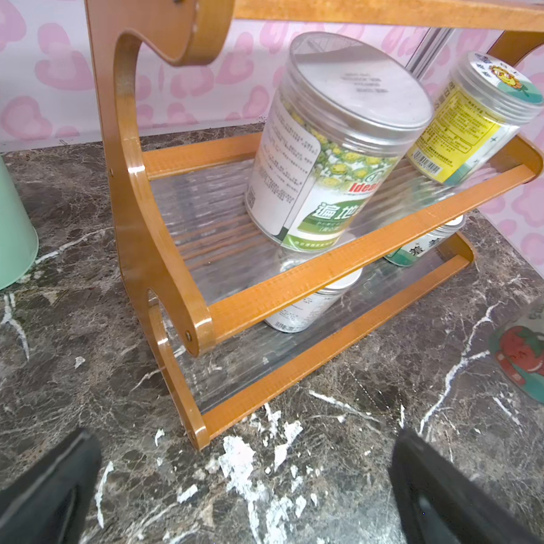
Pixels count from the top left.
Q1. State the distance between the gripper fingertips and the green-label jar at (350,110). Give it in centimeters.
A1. Approx. 14.0 centimetres

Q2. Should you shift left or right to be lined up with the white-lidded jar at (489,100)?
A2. Right

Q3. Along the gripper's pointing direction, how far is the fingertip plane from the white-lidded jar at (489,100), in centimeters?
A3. Approx. 22.8 centimetres

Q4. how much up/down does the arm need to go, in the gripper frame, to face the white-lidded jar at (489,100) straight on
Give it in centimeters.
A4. 9.2 centimetres up

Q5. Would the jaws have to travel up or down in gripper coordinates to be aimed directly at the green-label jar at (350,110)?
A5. Up

